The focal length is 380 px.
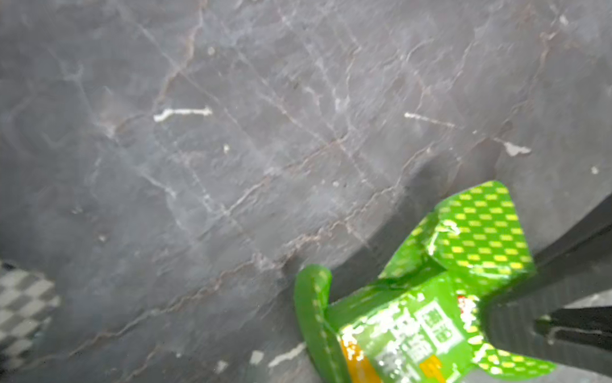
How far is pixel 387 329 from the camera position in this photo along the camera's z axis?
10.4 cm

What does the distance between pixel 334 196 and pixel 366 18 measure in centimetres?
6.8

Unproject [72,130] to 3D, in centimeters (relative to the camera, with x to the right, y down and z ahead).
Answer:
(-5.9, -1.5, 11.5)

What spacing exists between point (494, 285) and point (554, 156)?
0.304 ft

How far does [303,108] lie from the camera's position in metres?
0.134

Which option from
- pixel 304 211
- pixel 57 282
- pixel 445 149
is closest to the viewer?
pixel 57 282

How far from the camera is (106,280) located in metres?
0.110

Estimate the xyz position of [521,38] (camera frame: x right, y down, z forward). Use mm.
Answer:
(106, -71, 173)

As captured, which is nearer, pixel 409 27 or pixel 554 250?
pixel 554 250

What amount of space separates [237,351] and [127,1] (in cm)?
10.0

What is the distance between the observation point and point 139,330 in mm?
110

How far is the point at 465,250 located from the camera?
0.367 feet

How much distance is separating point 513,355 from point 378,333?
0.053 meters

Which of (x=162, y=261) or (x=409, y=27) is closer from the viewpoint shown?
(x=162, y=261)

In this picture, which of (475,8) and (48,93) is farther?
(475,8)

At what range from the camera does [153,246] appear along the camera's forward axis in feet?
0.375

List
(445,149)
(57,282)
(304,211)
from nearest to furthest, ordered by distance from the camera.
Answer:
(57,282) < (304,211) < (445,149)

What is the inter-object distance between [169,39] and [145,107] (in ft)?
0.071

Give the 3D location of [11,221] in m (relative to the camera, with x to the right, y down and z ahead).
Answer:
(-0.069, 0.007, 0.107)

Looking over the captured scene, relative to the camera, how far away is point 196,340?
113 mm

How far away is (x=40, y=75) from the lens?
0.115 meters

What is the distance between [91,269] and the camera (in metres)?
0.110

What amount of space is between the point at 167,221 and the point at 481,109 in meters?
0.129
